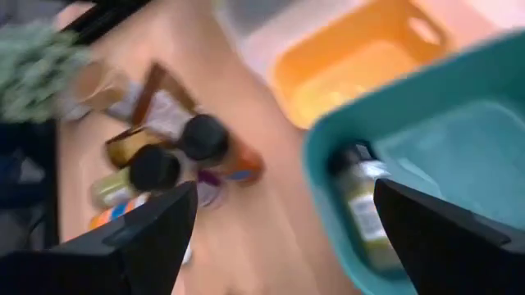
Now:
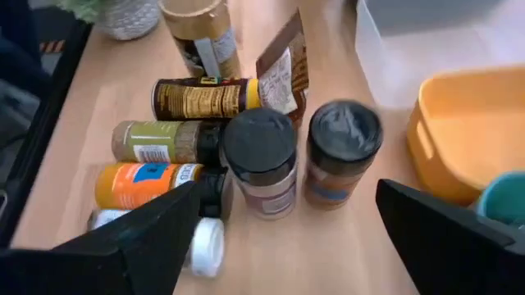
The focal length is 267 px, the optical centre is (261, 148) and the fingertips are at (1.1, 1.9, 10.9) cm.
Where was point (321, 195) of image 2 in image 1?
[232, 179]
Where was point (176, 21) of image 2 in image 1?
[91, 101]
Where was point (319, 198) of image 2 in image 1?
[236, 181]
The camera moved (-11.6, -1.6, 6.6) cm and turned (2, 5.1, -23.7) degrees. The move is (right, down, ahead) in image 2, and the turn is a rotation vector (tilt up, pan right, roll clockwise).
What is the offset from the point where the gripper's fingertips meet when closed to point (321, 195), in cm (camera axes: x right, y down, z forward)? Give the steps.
Match in image 1: (232, 179)
Lens distortion: small
Corrected for the turn = (232, 179) rotated by (-2, -5.1, 23.7) degrees = (196, 169)
Shift in x = 196 - 321 = -125 px
Pixels from centre = 196 - 261 = -65 px
Depth = (focal length * move right - pixels from centre * move ahead) / shift = (267 * (-11.6) - (-65) * 6.6) / (-125) = (-3097.2 - (-429)) / (-125) = -2668.2 / (-125) = 21.3 cm
Right of the camera = (x - centre x) * depth / focal length = (321 - 261) * 21.3 / 267 = 4.8 cm
Down from the camera = (y - centre y) * depth / focal length = (195 - 148) * 21.3 / 267 = 3.7 cm
From the fingertips = (right, down, depth) - fingertips = (4.8, 3.7, 21.3) - (1.1, 1.9, 10.9) = (3.7, 1.8, 10.4) cm
Is that point where the fingertips would close? no
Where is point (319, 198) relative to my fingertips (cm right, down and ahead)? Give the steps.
Match in image 1: (236, 181)
Lens distortion: small
Corrected for the turn = (236, 181) rotated by (-2, -5.1, 23.7) degrees = (199, 173)
Shift in x = 199 - 319 = -120 px
Pixels from centre = 199 - 261 = -62 px
Depth = (focal length * move right - pixels from centre * move ahead) / shift = (267 * (-11.6) - (-62) * 6.6) / (-120) = (-3097.2 - (-409.2)) / (-120) = -2688 / (-120) = 22.4 cm
Right of the camera = (x - centre x) * depth / focal length = (319 - 261) * 22.4 / 267 = 4.9 cm
Down from the camera = (y - centre y) * depth / focal length = (198 - 148) * 22.4 / 267 = 4.2 cm
From the fingertips = (right, down, depth) - fingertips = (4.9, 4.2, 22.4) - (1.1, 1.9, 10.9) = (3.8, 2.3, 11.5) cm
Is that point where the fingertips would close? no
